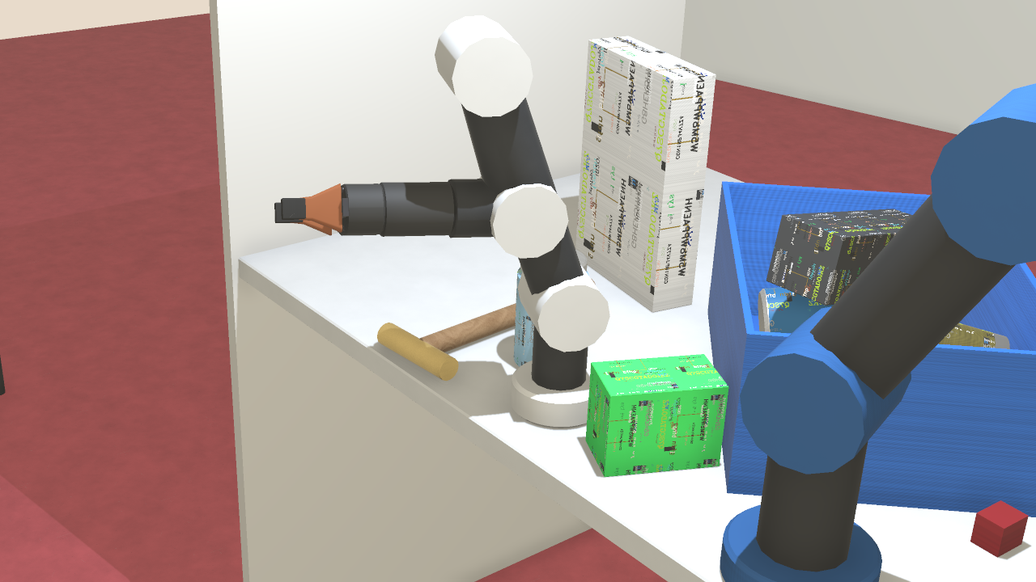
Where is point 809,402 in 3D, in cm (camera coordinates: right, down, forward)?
(22.4, 8.6, 102.2)

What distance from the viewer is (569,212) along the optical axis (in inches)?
75.31

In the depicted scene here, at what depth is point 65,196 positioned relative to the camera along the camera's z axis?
3.778 metres

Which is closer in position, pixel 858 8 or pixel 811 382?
pixel 811 382

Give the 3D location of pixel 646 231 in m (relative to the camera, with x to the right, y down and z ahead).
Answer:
(0.154, -0.072, 1.601)

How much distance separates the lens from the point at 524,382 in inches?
54.16

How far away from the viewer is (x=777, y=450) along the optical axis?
105.3 cm

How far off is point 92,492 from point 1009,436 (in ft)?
5.762

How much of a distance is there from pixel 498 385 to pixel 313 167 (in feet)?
1.552

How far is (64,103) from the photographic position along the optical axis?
455.0 cm

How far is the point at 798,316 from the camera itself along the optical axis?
4.558 feet

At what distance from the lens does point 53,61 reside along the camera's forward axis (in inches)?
197.34

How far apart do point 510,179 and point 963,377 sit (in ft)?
1.476

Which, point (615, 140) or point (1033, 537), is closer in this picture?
point (1033, 537)

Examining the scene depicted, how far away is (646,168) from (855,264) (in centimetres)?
34.6

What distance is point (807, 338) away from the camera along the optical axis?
3.419ft
